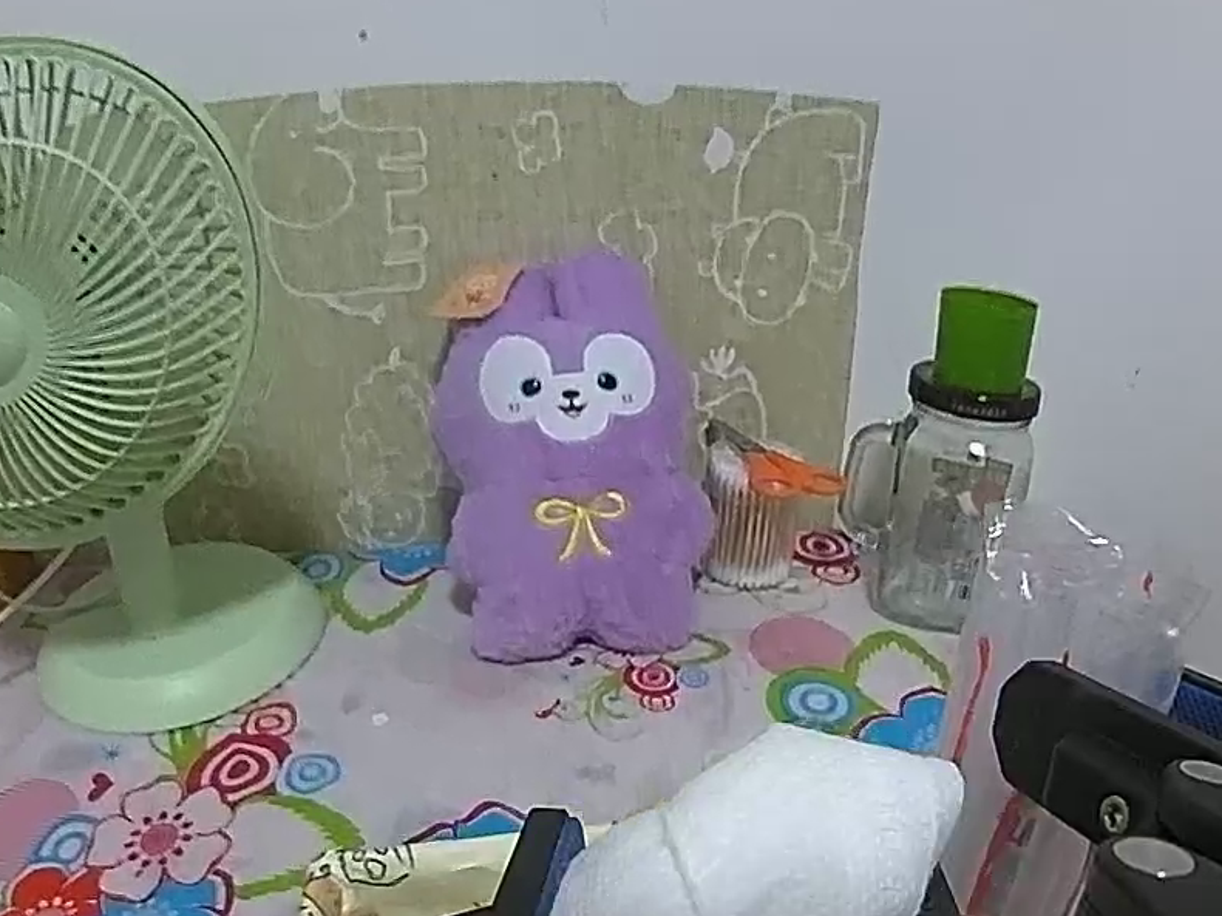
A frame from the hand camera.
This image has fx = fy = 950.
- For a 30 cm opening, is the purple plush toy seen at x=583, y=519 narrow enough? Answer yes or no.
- Yes.
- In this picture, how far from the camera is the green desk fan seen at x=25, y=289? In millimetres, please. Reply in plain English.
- The green desk fan seen at x=25, y=289 sits 261 mm from the camera.
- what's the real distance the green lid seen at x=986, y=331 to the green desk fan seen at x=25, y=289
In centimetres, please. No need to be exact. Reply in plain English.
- Straight-line distance, the green lid seen at x=986, y=331 to the green desk fan seen at x=25, y=289: 43 cm.
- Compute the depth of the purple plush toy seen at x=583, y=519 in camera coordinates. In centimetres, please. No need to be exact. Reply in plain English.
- In camera coordinates, the purple plush toy seen at x=583, y=519 has a depth of 46 cm.
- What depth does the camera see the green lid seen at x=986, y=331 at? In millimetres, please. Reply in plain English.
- The green lid seen at x=986, y=331 lies at roughly 454 mm from the camera.
